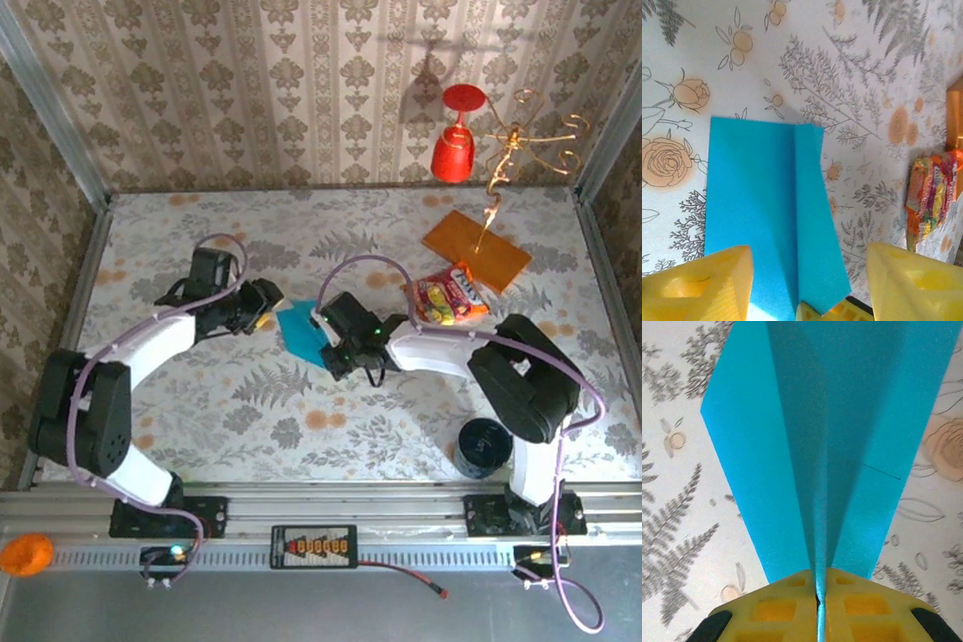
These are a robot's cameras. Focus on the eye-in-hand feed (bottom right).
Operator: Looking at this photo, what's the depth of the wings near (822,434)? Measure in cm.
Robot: Close to 11.1 cm.
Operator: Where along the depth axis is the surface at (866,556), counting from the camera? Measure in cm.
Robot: About 10.6 cm.
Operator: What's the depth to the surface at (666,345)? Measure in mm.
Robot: 129 mm or so.
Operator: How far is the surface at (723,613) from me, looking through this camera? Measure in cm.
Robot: 6.3 cm.
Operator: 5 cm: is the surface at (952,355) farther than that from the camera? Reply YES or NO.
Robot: YES
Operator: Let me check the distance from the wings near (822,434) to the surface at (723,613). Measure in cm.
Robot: I'd say 7.6 cm.
